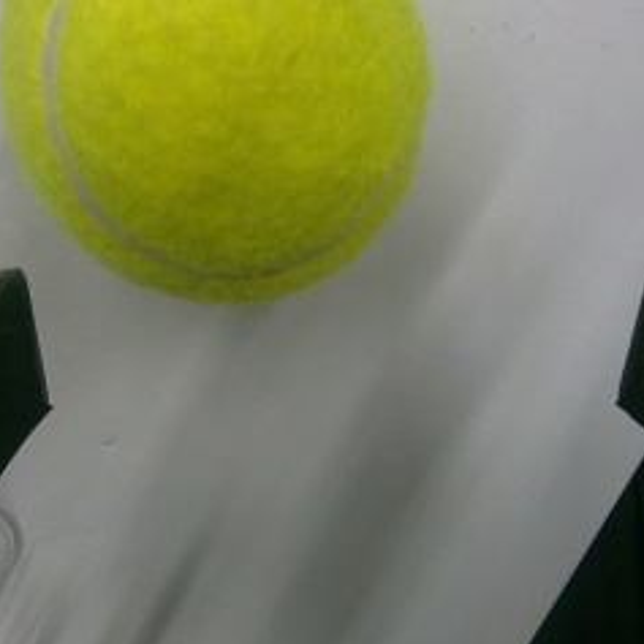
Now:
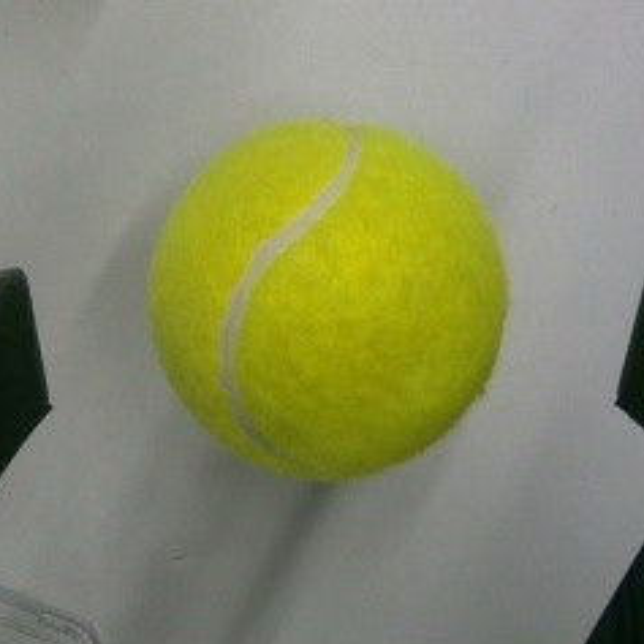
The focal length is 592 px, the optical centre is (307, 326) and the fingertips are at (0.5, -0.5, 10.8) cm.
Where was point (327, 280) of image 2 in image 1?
[155, 18]
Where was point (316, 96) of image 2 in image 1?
out of view
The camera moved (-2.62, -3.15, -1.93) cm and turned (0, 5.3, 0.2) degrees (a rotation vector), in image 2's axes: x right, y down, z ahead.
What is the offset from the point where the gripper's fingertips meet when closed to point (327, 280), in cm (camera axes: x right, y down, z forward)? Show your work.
Same point in image 1: (155, 18)
Lens distortion: small
Without the rotation = (155, 18) rotated by (0, -5.3, -0.2) degrees = (94, 10)
Parallax in y = 10 - 280 = -270 px
Pixels from centre = 10 - 326 = -316 px
Depth = (focal length * move down - pixels from centre * move ahead) / parallax = (592 * (-3.15) - (-316) * (-1.93)) / (-270) = (-1864.8 - 609.88) / (-270) = -2474.68 / (-270) = 9.2 cm
Right of the camera = (x - centre x) * depth / focal length = (327 - 307) * 9.2 / 592 = 0.3 cm
Down from the camera = (y - centre y) * depth / focal length = (280 - 326) * 9.2 / 592 = -0.7 cm
Offset = (right, down, depth) - fingertips = (0.3, -0.7, 9.2) - (0.5, -0.5, 10.8) = (-0.2, -0.2, -1.6) cm
Between the fingers? yes
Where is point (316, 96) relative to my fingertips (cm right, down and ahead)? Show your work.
Same point in image 1: out of view, so can't triangulate
Estimated depth ≈ 14.3 cm
Right of the camera = (x - centre x) * depth / focal length = (316 - 307) * 14.3 / 592 = 0.2 cm
Down from the camera = (y - centre y) * depth / focal length = (96 - 326) * 14.3 / 592 = -5.6 cm
Offset = (right, down, depth) - fingertips = (0.2, -5.6, 14.3) - (0.5, -0.5, 10.8) = (-0.3, -5.1, 3.5) cm
Between the fingers? no
